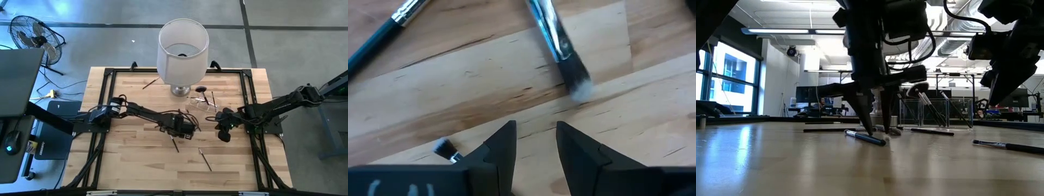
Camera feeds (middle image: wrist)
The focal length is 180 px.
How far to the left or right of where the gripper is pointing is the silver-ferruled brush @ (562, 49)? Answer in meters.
0.012 to the right
